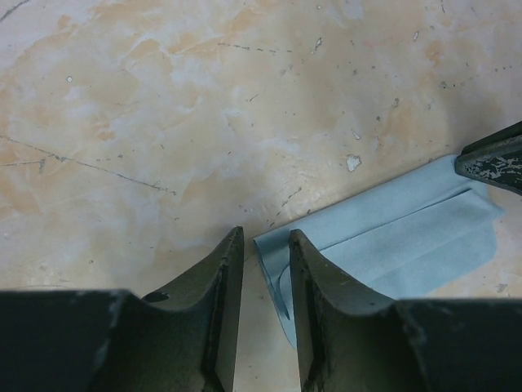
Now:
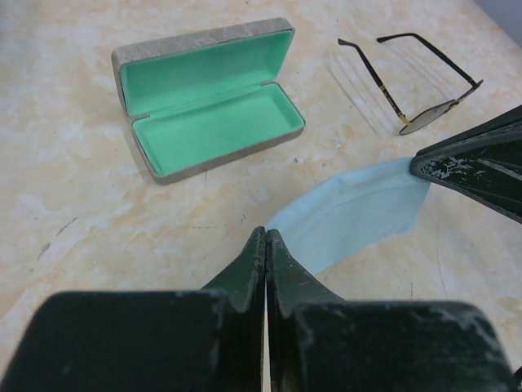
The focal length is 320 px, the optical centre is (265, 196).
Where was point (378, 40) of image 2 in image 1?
out of view
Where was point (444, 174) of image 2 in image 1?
moved
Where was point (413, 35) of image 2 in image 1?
out of view
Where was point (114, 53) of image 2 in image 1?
out of view
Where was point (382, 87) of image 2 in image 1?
out of view
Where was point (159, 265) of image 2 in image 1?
[178, 100]
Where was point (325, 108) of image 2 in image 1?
out of view
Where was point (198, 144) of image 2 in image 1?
out of view
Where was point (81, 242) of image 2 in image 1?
[46, 42]
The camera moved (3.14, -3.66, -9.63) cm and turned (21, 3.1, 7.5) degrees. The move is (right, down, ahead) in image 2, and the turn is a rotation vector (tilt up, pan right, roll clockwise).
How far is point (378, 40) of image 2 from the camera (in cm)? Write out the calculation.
In image 1: out of view, so can't triangulate
Depth ≈ 44.5 cm
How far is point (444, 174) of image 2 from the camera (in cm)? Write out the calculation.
In image 1: it moved, so can't triangulate
Depth ≈ 18.5 cm
